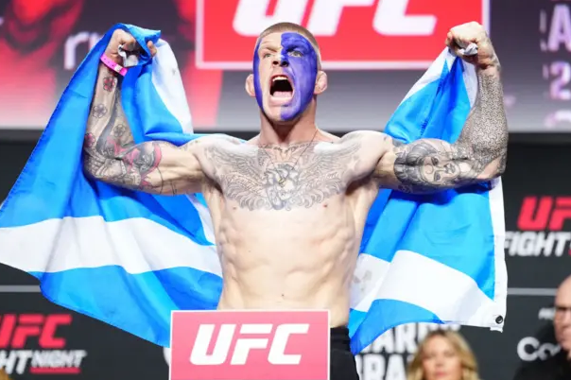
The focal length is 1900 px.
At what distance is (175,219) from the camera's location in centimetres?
579

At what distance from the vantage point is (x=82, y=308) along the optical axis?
5.56 meters

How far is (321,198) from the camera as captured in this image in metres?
5.08

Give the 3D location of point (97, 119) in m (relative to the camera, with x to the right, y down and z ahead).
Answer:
(-0.55, -0.21, 5.53)

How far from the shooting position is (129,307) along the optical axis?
5611 millimetres

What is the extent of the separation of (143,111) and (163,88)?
14cm

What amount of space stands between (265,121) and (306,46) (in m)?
0.24

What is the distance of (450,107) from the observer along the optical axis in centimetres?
567

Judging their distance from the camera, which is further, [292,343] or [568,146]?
[568,146]

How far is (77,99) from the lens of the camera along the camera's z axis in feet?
18.0

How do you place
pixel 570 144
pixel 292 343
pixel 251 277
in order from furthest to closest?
pixel 570 144
pixel 251 277
pixel 292 343

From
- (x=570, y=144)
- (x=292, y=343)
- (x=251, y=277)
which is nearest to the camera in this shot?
(x=292, y=343)

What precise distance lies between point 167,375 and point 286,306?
216cm

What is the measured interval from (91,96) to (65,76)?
1.57m

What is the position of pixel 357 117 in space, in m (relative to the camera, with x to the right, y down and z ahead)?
(0.27, -0.27, 6.97)

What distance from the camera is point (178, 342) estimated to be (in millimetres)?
4258

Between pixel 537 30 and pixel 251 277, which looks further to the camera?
pixel 537 30

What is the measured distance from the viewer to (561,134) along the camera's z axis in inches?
271

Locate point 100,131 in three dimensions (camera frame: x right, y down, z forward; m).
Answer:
(-0.54, -0.17, 5.52)

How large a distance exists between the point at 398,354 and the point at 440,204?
1552 millimetres

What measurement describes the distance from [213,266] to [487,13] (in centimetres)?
174

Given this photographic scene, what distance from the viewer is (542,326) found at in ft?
22.5
